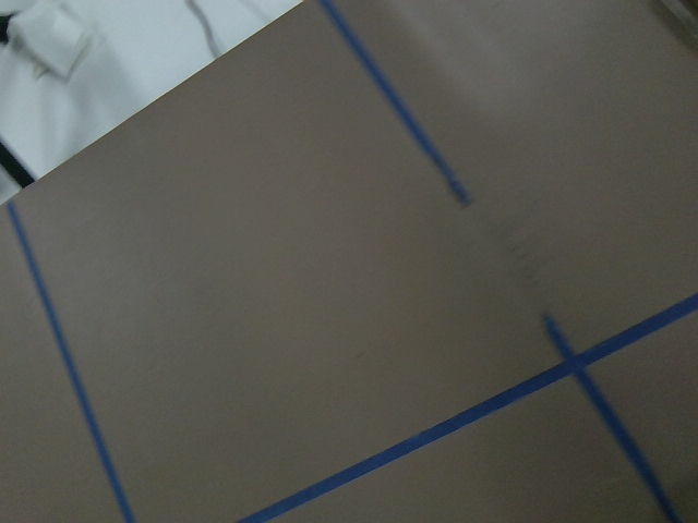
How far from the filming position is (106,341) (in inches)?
18.49

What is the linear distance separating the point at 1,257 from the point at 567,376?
0.539 m

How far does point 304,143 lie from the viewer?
0.451m

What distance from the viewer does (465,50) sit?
1.404 feet

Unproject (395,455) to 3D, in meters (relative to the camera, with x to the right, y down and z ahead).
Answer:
(0.035, 0.148, 0.393)

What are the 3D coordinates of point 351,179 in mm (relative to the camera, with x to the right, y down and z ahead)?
(2, -73, 435)

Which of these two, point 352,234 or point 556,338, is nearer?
point 556,338

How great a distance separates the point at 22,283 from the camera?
502 mm

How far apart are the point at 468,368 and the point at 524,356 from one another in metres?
0.042

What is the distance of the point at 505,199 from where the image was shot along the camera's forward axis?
0.401m

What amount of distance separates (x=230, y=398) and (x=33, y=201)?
0.969ft

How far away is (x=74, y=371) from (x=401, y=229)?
33.1cm

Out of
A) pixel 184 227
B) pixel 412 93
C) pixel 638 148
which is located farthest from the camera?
pixel 184 227

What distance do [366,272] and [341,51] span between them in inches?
7.98

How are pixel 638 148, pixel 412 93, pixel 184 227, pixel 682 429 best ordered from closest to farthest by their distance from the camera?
pixel 682 429, pixel 638 148, pixel 412 93, pixel 184 227

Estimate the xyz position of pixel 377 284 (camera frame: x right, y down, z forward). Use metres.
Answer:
(0.023, 0.017, 0.416)

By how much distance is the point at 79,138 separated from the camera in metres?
0.643

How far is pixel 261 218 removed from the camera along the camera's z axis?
0.450 m

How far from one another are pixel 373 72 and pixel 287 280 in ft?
0.647

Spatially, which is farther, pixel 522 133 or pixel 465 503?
pixel 522 133

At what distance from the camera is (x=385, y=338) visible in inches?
16.06

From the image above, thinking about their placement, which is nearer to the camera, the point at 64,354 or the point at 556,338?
the point at 556,338

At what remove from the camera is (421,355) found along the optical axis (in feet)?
1.309
